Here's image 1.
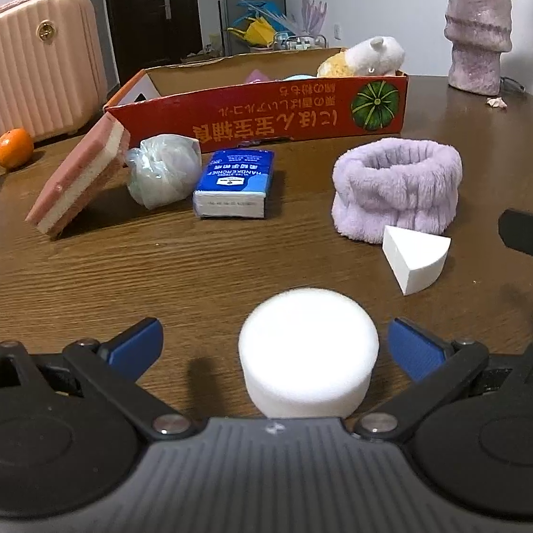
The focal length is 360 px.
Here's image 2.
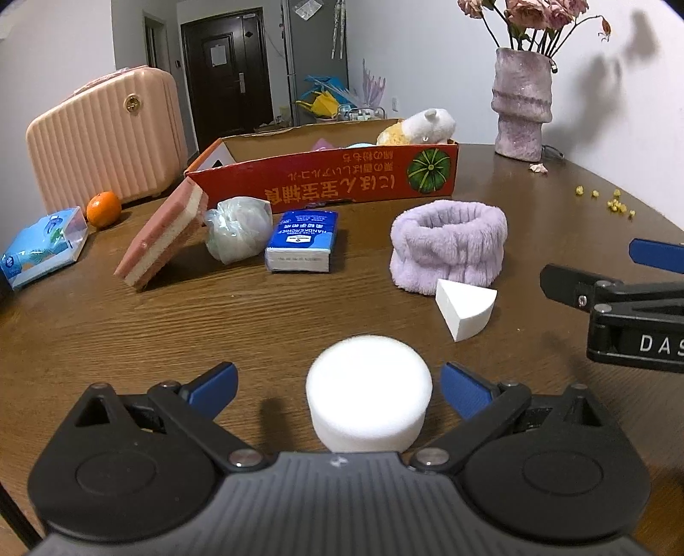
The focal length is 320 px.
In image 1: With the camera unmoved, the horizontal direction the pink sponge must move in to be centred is right.
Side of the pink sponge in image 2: left.
